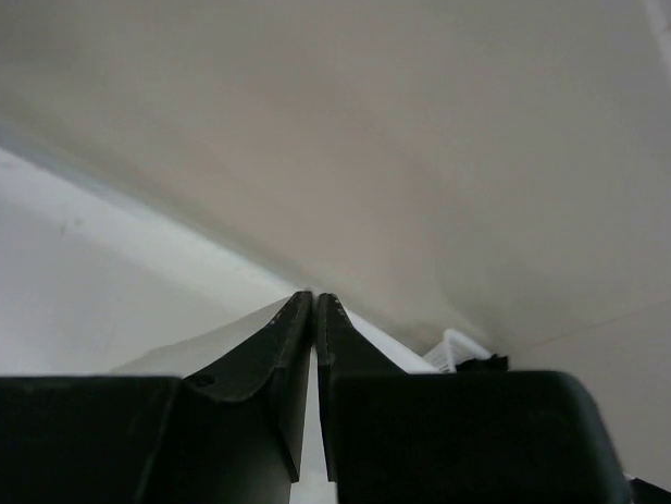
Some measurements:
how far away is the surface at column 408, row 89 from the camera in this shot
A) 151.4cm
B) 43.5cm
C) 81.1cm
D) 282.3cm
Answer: B) 43.5cm
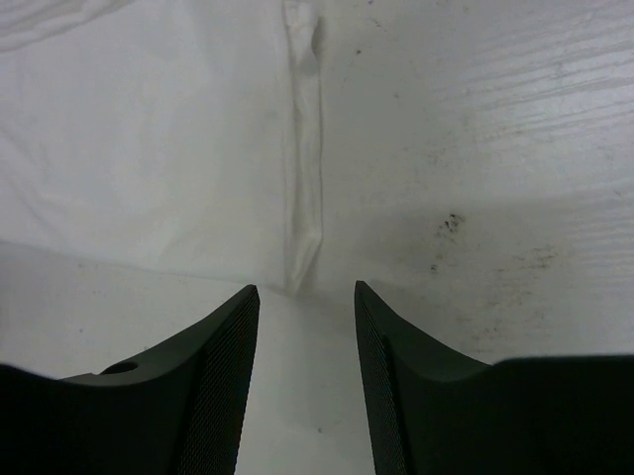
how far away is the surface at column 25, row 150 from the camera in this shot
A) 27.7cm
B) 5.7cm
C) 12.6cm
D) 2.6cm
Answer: A) 27.7cm
